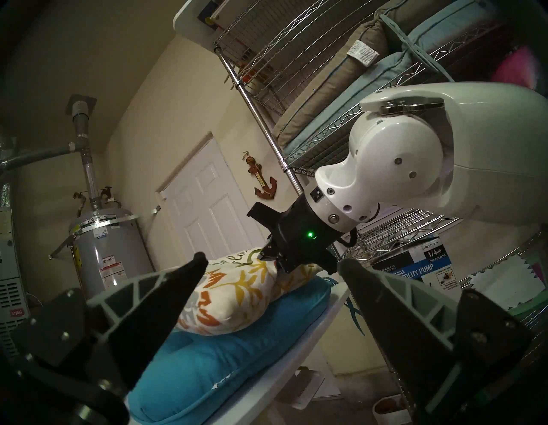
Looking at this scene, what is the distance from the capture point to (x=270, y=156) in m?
1.269

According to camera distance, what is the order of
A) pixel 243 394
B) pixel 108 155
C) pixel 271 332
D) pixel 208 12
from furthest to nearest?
pixel 108 155 > pixel 208 12 > pixel 271 332 > pixel 243 394

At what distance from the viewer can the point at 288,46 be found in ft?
2.707

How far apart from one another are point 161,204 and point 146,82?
1.316 m

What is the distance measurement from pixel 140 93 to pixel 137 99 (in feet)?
0.280

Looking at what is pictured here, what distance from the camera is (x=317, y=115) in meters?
0.660

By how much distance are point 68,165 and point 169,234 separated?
65.78 inches

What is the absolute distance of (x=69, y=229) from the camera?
1583 mm

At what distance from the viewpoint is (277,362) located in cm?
30.9

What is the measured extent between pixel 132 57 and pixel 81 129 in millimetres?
840

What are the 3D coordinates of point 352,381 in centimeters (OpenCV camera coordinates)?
(46.7, 99.5, 106.5)

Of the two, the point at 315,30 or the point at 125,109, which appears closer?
the point at 315,30

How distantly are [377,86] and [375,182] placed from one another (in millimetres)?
515

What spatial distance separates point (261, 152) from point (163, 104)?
1.221m

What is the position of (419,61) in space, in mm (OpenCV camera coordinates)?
(370, -374, 432)

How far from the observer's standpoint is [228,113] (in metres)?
1.409

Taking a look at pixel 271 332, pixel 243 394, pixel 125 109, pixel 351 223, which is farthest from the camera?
pixel 125 109

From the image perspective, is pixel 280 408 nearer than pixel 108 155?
Yes

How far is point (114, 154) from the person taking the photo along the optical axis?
7.589 ft

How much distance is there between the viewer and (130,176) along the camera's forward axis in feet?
6.961

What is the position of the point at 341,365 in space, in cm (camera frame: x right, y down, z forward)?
(41.5, 92.0, 112.9)

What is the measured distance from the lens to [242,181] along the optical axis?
1.387m
